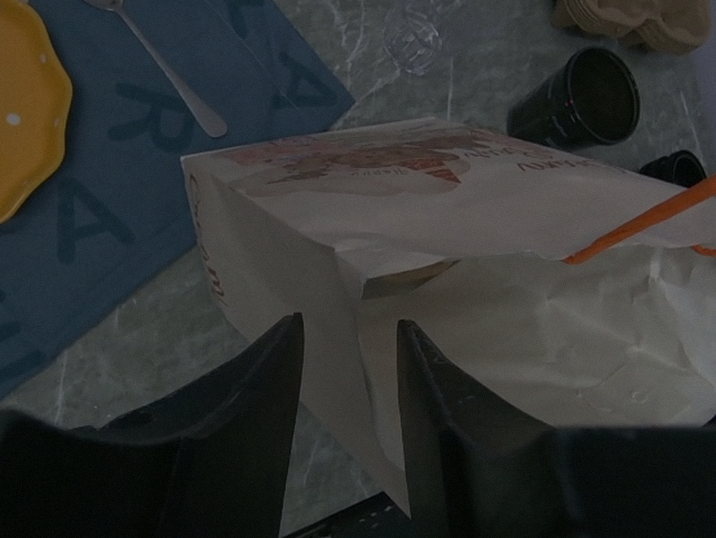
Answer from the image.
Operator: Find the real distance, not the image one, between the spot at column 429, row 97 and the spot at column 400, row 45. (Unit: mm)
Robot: 55 millimeters
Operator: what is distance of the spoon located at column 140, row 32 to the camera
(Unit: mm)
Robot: 380 millimeters
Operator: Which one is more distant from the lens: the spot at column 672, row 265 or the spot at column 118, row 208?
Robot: the spot at column 118, row 208
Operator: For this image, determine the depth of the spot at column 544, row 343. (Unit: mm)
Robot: 286 millimeters
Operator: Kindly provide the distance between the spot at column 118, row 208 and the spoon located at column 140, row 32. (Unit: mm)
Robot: 136 millimeters
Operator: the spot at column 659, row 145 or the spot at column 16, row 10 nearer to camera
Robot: the spot at column 16, row 10
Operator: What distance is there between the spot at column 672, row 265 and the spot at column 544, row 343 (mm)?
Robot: 77 millimeters
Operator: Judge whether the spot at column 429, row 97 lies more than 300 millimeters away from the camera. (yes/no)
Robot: yes
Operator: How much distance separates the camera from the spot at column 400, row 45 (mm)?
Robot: 474 millimeters
